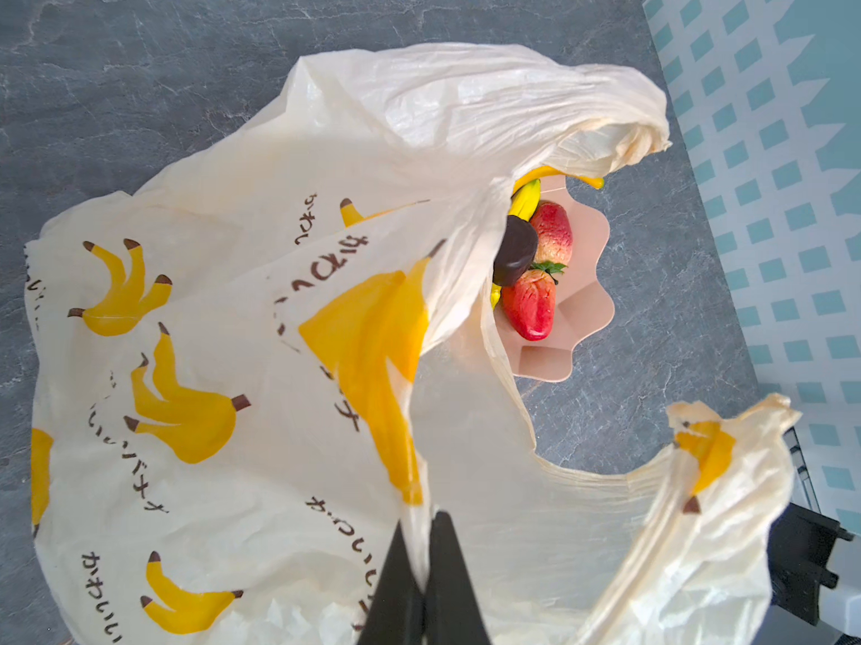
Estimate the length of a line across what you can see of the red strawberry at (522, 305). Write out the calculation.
Real span ≈ 5.2 cm
Opposite edges: (502, 305), (554, 305)
Apparent span = 554 − 502 = 52 px
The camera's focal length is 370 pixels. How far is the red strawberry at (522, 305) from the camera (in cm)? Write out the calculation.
Distance = focal length × real span / apparent span = 370 × 5.2 / 52 = 37.0 cm
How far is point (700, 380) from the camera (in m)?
0.531
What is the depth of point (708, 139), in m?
0.625
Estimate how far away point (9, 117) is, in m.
0.288
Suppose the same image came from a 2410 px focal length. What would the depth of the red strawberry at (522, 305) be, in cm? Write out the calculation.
Distance = focal length × real span / apparent span = 2410 × 5.2 / 52 = 241.0 cm
